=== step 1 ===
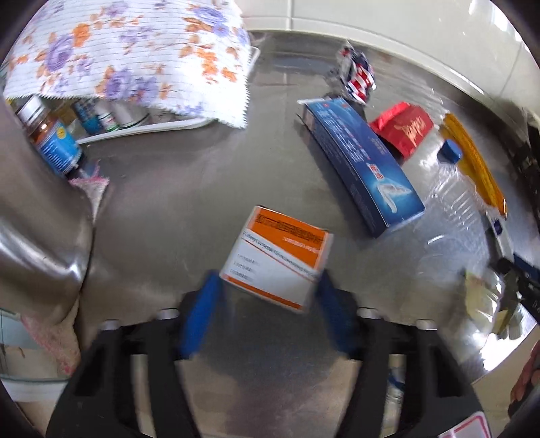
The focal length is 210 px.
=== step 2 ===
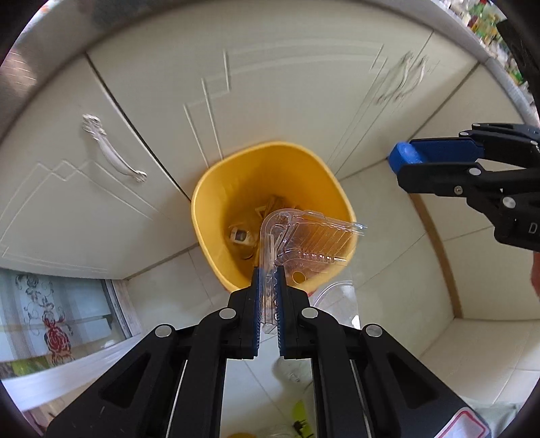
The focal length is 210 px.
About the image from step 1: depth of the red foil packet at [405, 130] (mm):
178
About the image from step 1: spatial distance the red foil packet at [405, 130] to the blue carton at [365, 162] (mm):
109
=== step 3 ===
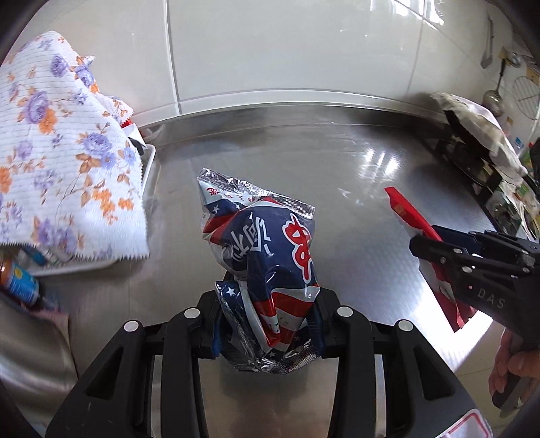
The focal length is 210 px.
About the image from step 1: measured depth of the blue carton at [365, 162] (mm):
136
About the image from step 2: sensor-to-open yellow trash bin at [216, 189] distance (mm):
338
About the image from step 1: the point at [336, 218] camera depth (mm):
146
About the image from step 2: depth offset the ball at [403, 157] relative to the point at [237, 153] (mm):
-200
